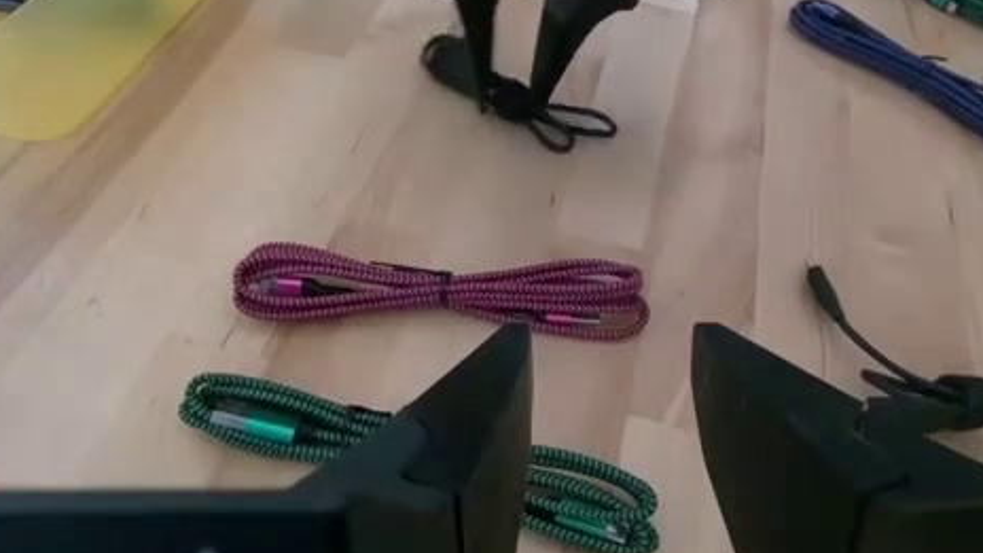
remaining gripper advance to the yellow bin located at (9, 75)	199 millimeters
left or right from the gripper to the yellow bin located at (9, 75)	Left
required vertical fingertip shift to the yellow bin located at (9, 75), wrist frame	Up 23 millimeters
